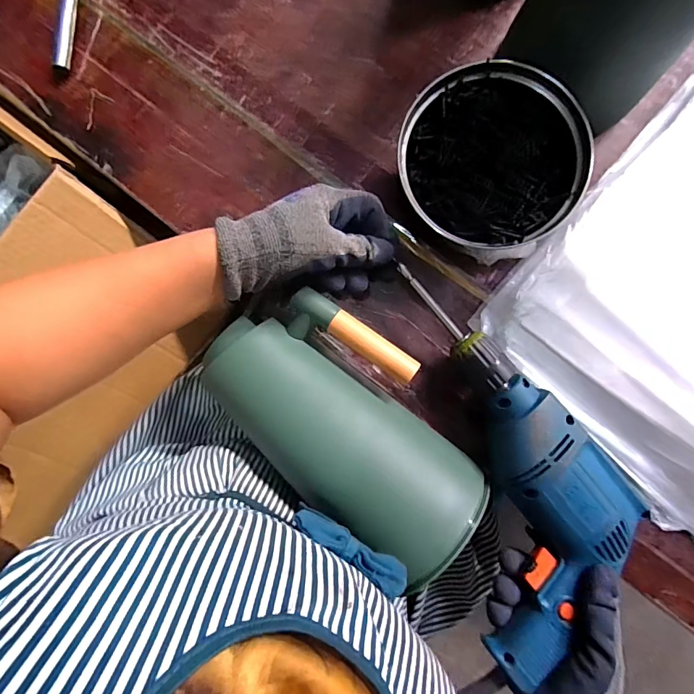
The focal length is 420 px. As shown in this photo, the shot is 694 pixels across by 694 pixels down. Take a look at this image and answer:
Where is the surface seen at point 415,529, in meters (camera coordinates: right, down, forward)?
(0.052, 0.140, 0.321)

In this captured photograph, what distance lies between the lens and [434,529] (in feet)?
1.05

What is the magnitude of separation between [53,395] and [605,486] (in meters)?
0.41

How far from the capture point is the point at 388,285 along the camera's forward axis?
400 millimetres

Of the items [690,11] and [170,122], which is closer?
[690,11]

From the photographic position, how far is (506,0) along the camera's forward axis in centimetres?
40.9

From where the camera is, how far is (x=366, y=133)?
40.6 cm

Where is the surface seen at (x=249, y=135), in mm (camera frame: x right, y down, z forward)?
(-94, -205, 406)

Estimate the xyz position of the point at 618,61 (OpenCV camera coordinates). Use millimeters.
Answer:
(219, -230, 337)

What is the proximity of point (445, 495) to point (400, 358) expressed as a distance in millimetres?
112

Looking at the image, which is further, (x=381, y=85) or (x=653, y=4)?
(x=381, y=85)

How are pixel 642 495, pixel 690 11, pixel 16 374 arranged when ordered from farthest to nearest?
pixel 642 495, pixel 690 11, pixel 16 374

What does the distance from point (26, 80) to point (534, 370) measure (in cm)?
55.9

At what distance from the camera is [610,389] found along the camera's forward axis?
0.37 meters

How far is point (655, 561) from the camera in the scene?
38.1cm

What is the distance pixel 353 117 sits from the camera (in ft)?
1.33

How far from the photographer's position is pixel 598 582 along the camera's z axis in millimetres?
314

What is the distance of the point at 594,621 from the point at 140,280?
40.1 cm

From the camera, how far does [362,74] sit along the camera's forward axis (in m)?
0.41

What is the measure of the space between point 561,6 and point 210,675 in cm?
49.5

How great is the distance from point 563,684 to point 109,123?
0.61 m

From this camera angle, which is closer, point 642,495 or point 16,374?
point 16,374

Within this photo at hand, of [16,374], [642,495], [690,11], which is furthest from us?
[642,495]
